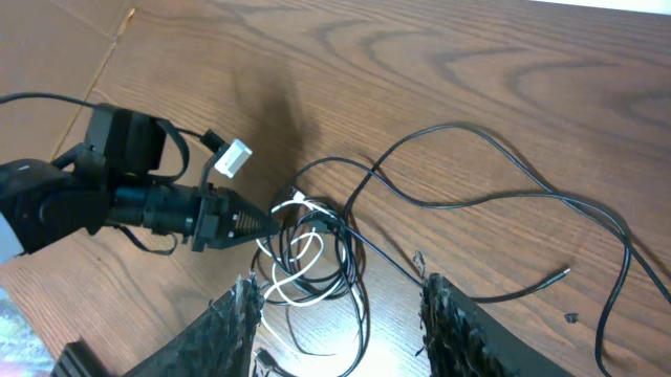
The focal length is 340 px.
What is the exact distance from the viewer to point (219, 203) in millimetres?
373

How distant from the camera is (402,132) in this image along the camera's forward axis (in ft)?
1.440

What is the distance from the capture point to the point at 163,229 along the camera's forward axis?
0.370m

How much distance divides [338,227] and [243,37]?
396 mm

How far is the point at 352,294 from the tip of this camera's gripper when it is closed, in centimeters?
33.4

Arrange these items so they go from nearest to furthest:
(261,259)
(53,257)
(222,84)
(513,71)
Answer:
(513,71)
(261,259)
(222,84)
(53,257)

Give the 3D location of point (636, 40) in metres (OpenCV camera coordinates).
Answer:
(0.323, -0.155, 0.357)

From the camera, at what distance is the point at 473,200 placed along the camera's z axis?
0.384 meters

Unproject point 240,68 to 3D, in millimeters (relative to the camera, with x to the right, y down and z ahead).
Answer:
(-158, -205, 588)

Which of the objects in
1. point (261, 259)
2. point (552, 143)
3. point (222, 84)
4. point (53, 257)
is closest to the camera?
point (552, 143)

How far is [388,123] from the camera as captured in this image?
45.0 cm

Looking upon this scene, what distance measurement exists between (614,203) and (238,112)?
0.511 m

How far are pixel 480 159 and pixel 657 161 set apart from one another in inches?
6.21

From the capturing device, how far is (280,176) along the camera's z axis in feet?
1.635

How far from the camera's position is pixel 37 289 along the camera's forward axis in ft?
2.202

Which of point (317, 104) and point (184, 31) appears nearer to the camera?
point (317, 104)

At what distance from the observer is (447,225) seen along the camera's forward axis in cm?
38.9

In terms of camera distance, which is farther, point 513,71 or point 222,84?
point 222,84

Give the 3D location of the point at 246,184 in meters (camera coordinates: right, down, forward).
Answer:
(-0.130, -0.003, 0.519)

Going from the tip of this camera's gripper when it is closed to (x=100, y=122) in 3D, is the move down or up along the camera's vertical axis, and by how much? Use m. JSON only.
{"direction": "up", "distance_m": 0.097}

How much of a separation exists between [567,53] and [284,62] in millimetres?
386

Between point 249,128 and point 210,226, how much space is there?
22.7cm

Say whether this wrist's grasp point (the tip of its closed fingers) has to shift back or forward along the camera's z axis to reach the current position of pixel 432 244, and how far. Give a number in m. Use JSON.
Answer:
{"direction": "forward", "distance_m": 0.296}

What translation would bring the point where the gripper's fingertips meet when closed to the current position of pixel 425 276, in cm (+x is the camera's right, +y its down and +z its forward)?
(10.5, 6.7, 29.0)

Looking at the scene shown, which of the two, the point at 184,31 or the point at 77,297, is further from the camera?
the point at 184,31

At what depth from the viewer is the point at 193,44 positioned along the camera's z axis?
0.656m

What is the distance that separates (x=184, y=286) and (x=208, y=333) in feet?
1.696
